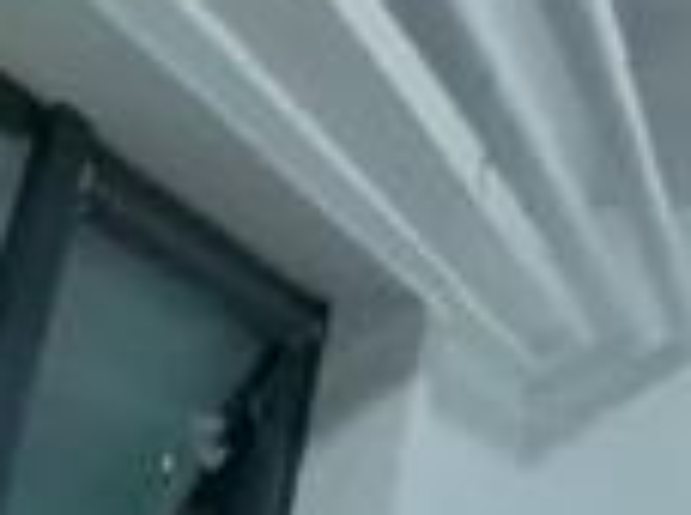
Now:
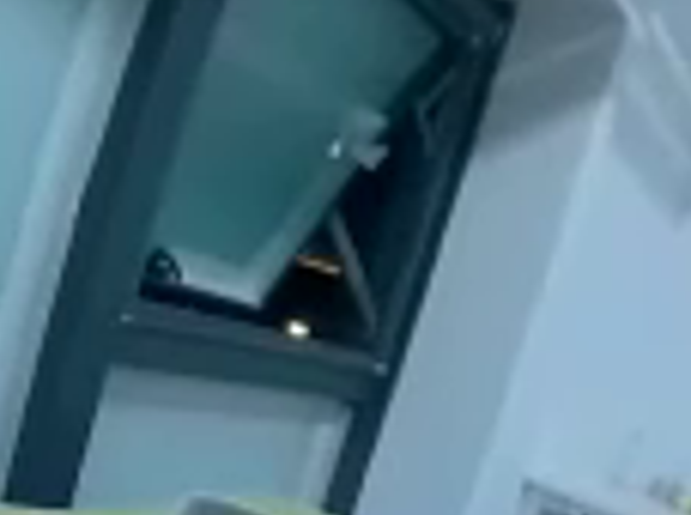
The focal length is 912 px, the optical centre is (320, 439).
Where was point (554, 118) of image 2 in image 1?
[375, 400]
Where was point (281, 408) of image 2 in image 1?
out of view
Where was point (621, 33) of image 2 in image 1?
[423, 316]
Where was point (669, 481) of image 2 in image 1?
out of view
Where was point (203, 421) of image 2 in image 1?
out of view
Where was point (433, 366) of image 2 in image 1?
out of view
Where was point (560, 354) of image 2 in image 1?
out of view
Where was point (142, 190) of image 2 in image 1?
out of view
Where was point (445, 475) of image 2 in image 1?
out of view
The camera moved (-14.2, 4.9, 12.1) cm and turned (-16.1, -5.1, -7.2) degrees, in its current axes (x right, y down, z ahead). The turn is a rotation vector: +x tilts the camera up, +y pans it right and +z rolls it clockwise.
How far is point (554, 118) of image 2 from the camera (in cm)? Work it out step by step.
Match in image 1: (375, 400)
Lens distortion: too large to triangulate
Depth by eye ≈ 190.2 cm
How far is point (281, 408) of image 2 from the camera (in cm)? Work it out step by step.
Match in image 1: out of view, so can't triangulate
Depth by eye ≈ 190.0 cm
